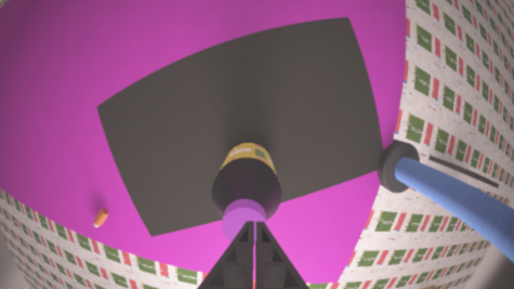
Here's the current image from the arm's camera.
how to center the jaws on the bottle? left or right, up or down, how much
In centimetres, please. left: 0.7 / up: 1.2
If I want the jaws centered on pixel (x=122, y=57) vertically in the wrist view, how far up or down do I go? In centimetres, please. up: 17.1
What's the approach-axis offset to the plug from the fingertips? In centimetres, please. 16.0
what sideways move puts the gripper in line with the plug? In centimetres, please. left: 29.2
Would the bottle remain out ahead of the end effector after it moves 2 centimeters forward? Yes.
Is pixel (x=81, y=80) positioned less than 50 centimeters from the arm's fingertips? Yes.
